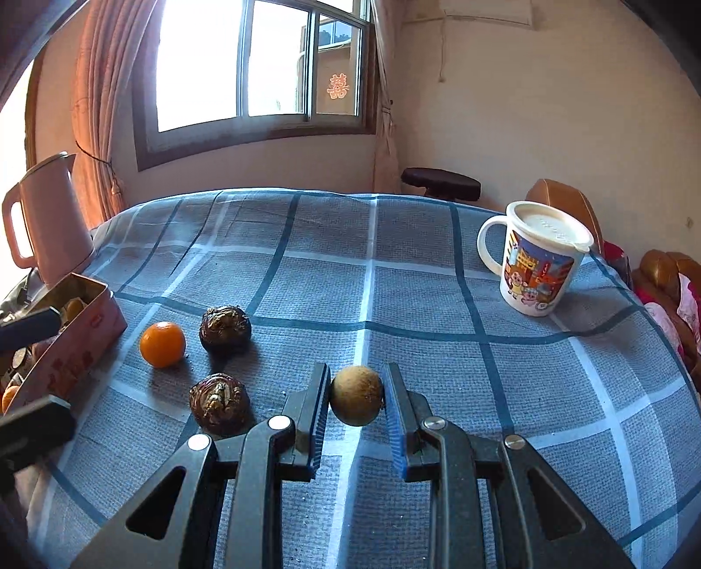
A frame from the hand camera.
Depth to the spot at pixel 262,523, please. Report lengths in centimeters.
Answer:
About 4.1 cm
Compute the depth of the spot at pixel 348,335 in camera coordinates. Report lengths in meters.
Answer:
About 0.210 m
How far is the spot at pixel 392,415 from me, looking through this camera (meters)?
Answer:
About 0.089 m
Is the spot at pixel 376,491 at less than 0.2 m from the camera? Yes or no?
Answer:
Yes
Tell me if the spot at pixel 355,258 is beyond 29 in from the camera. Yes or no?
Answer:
No
